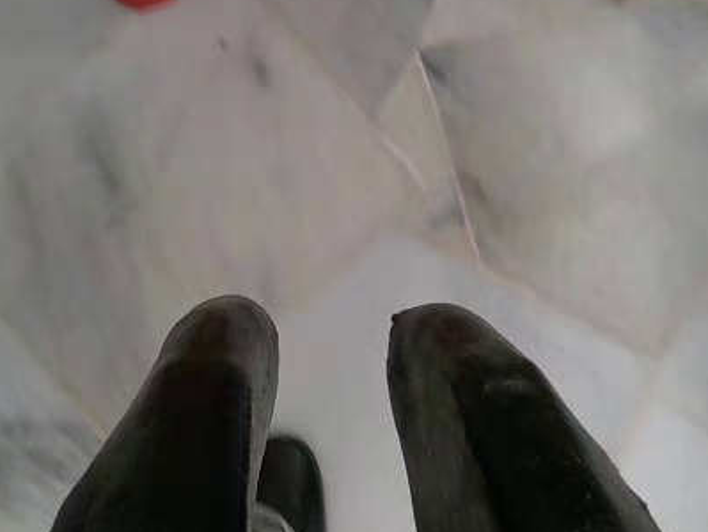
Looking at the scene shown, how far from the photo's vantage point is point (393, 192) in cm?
66.1

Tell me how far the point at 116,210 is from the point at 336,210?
0.206 meters

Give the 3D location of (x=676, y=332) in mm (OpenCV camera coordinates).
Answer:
(283, 58, 647)

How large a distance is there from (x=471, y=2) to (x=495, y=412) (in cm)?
67.8

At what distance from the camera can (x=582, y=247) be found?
0.655m

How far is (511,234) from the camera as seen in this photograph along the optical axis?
656 millimetres

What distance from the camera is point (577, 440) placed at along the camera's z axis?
0.216 feet

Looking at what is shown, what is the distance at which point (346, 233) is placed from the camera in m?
0.656

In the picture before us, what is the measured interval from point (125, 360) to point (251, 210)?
0.179 metres

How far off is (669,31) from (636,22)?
32 mm

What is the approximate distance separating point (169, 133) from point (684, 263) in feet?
1.583

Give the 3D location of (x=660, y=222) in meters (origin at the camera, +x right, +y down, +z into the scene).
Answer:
(0.273, -0.039, 0.659)

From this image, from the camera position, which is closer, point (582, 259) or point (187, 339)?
point (187, 339)

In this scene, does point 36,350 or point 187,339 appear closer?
point 187,339

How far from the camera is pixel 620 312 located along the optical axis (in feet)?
2.127

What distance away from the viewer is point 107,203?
0.662m

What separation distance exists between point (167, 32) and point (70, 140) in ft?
0.460

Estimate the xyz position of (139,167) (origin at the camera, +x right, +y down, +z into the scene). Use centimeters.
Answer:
(-20.2, -9.3, 66.6)

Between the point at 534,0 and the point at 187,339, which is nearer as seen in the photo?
the point at 187,339

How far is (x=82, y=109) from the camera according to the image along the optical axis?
0.676m

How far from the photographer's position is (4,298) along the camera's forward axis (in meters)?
0.649
